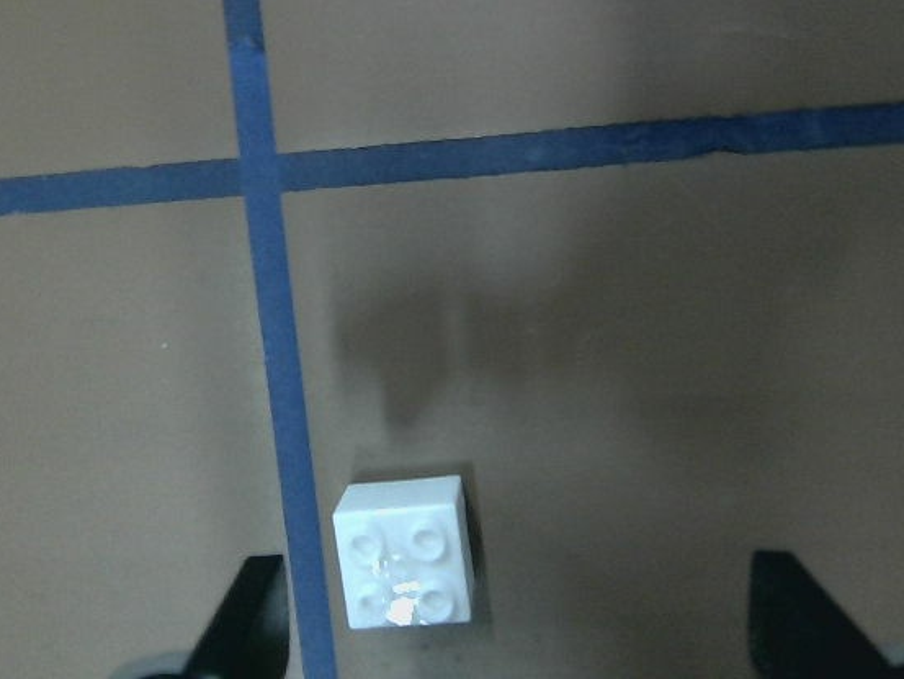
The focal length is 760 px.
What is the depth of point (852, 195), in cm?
18.8
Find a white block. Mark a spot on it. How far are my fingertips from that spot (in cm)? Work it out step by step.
Where the fingertips would meet: at (522, 561), depth: about 16.0 cm
White block: at (402, 544), depth: about 19.2 cm
Forward = object depth - fingertip depth = 19.2 - 16.0 = 3.2 cm
Right of the fingertips: about -2.8 cm
Down from the fingertips: about 0.7 cm
Total distance = sqrt(forward^2 + right^2 + down^2) = sqrt(3.2^2 + (-2.8)^2 + 0.7^2) = 4.3 cm
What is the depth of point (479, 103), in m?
0.193
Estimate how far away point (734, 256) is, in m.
0.193
